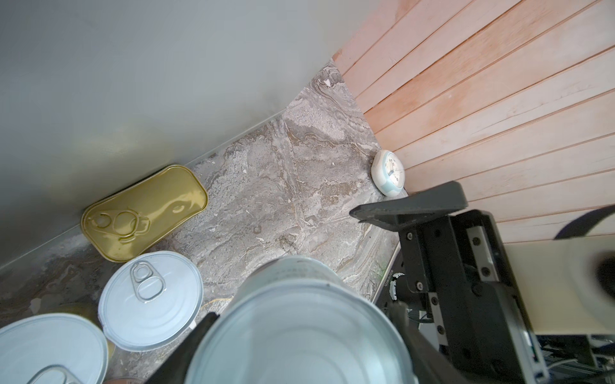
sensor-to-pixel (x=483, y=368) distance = 135 mm
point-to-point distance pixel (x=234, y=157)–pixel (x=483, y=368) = 326 mm
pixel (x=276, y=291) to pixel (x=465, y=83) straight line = 619 mm
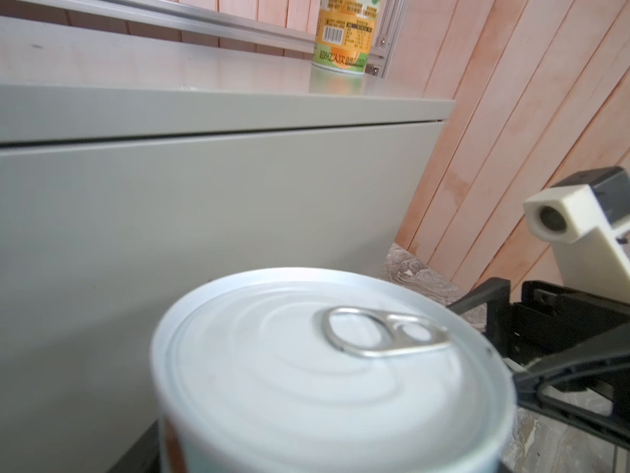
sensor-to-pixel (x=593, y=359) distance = 146 mm
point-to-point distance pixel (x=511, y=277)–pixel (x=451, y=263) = 129 mm
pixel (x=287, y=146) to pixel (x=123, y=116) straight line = 99 mm
